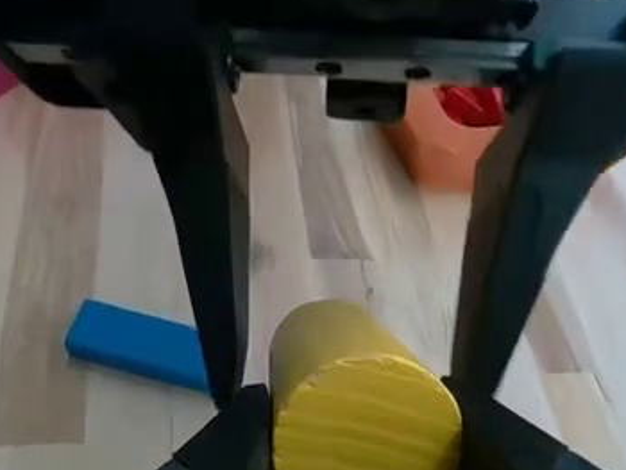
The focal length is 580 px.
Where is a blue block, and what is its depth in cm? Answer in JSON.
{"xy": [138, 344], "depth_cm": 30.3}
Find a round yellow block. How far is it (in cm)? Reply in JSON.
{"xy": [369, 419], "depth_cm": 8.8}
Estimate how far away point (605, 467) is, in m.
0.326
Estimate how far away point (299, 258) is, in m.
0.369
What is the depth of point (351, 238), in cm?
38.5
